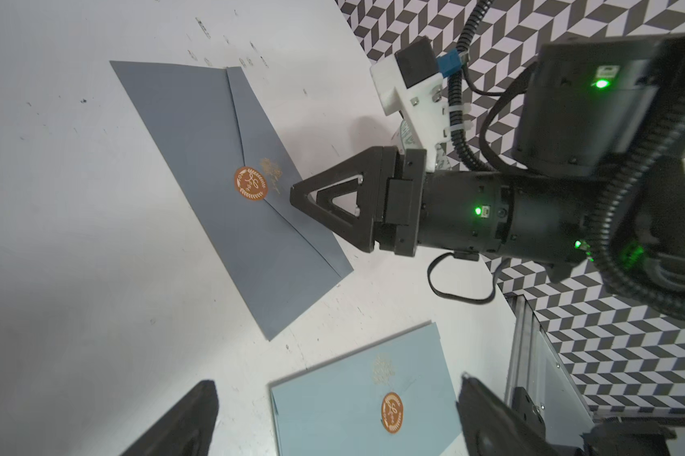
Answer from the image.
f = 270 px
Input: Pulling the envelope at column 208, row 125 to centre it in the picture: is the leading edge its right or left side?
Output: right
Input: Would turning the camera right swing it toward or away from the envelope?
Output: away from
